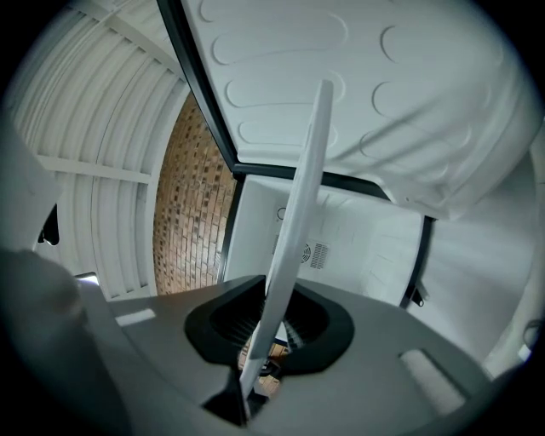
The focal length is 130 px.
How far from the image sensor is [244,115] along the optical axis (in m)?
0.146

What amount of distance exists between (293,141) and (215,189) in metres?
0.726

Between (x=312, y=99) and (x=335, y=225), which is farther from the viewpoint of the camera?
(x=335, y=225)

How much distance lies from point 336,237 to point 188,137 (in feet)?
4.111

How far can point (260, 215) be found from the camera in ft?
1.212

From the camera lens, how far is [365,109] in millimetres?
90

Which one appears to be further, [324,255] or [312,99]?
[324,255]

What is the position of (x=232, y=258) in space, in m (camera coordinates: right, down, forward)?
(-0.099, 0.104, 0.290)

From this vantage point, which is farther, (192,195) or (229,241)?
(192,195)

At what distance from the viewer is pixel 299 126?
13.8 centimetres

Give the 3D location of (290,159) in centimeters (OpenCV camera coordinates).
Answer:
(2.6, -8.4, 18.5)

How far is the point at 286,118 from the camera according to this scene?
13.4 centimetres

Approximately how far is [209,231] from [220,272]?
22.19 inches

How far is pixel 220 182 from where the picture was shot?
75.3 centimetres

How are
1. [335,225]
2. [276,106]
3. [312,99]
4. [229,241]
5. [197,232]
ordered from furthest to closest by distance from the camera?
[197,232] > [335,225] > [229,241] > [276,106] > [312,99]

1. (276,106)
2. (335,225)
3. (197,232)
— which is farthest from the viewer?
(197,232)

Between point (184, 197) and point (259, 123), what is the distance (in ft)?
3.148

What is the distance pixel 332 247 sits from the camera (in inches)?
16.08

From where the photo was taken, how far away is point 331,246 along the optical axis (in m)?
0.409

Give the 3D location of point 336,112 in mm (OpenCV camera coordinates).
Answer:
(67, -108, 107)

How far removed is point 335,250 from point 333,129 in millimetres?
383

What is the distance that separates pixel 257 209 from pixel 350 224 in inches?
12.00

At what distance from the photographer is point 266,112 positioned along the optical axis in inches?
5.32
